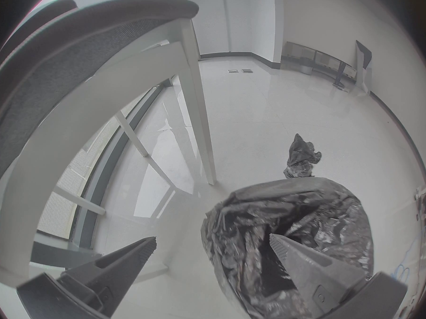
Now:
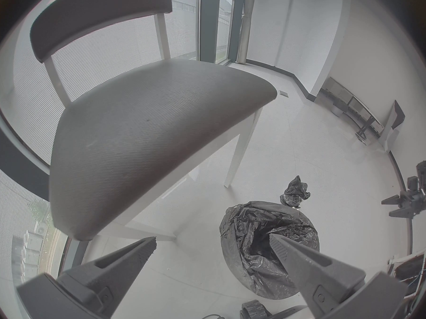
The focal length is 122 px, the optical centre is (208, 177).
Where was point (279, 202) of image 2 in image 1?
[284, 178]
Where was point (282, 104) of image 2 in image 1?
[250, 80]
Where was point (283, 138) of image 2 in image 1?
[262, 109]
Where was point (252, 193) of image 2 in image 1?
[248, 180]
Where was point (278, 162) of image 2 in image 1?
[266, 134]
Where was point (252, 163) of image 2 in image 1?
[236, 147]
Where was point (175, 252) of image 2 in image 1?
[173, 287]
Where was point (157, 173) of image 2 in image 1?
moved
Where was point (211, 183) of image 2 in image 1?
[193, 186]
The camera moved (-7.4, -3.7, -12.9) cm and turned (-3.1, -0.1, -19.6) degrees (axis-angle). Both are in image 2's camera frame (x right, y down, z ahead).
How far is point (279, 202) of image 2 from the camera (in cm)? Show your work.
Same point in image 1: (284, 178)
Lens distortion: too large to triangulate
Depth by eye: about 52.8 cm
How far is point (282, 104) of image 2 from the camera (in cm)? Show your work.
Same point in image 1: (250, 80)
Lens distortion: too large to triangulate
Depth by eye: about 100.9 cm
